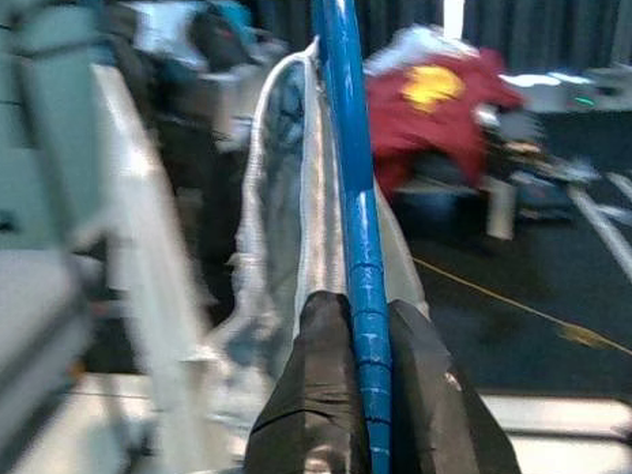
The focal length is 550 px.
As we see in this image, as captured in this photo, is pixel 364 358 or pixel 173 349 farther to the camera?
pixel 173 349

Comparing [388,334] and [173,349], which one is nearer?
[388,334]

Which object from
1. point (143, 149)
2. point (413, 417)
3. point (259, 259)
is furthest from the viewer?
point (143, 149)

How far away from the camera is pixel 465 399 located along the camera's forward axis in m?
0.070

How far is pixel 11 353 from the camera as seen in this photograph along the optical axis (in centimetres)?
98.8

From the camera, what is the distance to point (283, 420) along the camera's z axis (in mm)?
65

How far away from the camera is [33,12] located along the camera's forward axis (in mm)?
727

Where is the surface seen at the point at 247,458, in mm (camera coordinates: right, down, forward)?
(-8, 27, 66)

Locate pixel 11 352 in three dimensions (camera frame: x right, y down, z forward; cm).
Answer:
(-56.1, 21.2, 98.8)

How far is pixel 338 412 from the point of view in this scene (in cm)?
6.5

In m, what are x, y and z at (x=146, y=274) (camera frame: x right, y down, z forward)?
(-0.183, 0.041, 0.585)

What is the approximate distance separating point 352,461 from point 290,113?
0.122 metres

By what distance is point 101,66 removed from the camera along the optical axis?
628 millimetres

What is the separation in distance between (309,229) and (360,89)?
3.8cm

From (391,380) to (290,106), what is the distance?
10.8 cm

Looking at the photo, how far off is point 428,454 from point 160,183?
1.805ft

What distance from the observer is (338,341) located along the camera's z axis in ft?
0.256

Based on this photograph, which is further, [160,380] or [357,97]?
[160,380]

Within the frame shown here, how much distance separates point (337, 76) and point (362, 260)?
0.135 ft

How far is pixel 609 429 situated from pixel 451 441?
4.281 ft

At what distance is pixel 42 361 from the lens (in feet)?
3.663

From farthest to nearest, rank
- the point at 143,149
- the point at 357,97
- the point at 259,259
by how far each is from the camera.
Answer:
the point at 143,149
the point at 259,259
the point at 357,97

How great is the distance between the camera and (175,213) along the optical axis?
0.597 m
